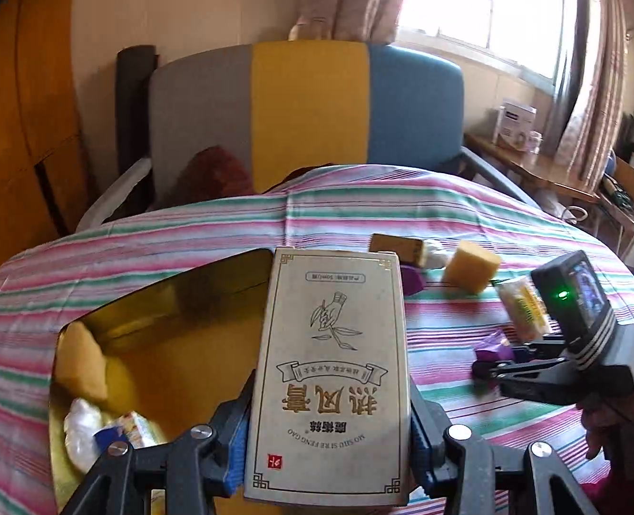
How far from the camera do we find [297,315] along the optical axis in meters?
0.101

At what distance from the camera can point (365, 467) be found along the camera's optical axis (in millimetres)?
71

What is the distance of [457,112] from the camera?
0.900 m

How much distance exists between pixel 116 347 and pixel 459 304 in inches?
16.78

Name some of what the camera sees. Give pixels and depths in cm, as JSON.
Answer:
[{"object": "gold-lined gift box", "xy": [183, 337], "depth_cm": 28.8}]

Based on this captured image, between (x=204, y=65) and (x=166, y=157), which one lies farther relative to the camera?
(x=166, y=157)

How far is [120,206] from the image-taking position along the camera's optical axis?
709mm

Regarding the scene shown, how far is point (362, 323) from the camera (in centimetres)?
10.0

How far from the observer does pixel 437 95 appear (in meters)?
0.873

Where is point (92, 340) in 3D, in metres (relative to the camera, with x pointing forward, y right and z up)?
(0.234, -0.240, -0.077)

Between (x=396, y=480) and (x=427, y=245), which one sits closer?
(x=396, y=480)

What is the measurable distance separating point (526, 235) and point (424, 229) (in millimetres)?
259

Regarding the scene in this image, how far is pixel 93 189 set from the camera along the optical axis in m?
1.109

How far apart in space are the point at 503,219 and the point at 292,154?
677 mm

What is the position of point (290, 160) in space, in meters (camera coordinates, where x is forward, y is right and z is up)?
(0.943, -0.089, 0.329)

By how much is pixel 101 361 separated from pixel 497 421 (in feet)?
1.353

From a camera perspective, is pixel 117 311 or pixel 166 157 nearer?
pixel 117 311

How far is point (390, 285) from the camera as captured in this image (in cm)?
10.9
